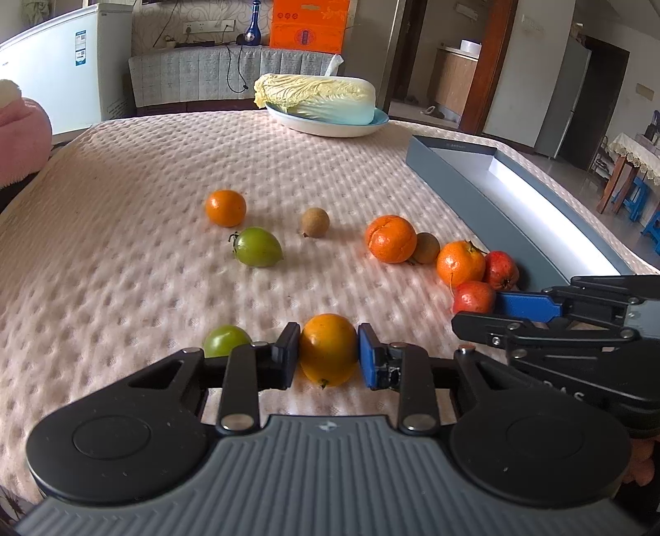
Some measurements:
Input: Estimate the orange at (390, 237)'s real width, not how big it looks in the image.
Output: Around 3.9 centimeters, I'd say.
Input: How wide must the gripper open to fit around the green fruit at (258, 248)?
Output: Looks like 3.1 centimeters.
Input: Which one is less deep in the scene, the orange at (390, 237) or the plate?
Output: The orange is the nearer one.
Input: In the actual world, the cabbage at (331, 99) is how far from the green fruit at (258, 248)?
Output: Around 32.7 centimeters.
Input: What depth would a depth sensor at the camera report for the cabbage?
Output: 42.4 centimeters, roughly.
